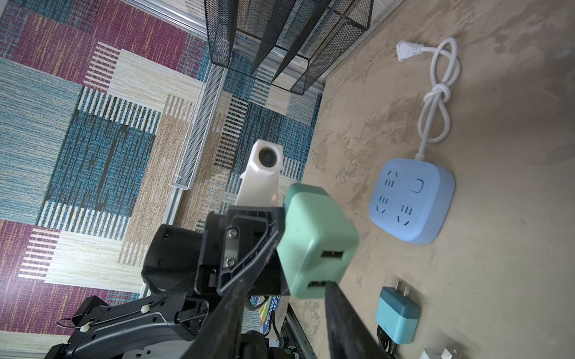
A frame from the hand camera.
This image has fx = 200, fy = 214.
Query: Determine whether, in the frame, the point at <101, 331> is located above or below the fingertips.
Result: In the frame, the point at <101, 331> is below the fingertips.
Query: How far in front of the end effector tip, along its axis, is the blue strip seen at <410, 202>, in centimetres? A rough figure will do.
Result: That'd be 16 cm.
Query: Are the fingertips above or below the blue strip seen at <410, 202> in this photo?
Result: In the photo, the fingertips are below the blue strip seen at <410, 202>.
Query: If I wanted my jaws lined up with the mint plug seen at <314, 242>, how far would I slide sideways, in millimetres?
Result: Best guess: 12 mm right.
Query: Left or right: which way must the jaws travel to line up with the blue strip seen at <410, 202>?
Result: That's right.
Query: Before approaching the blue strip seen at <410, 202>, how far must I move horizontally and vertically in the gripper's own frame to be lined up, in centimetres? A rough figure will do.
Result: Move 16 cm right and 5 cm down.
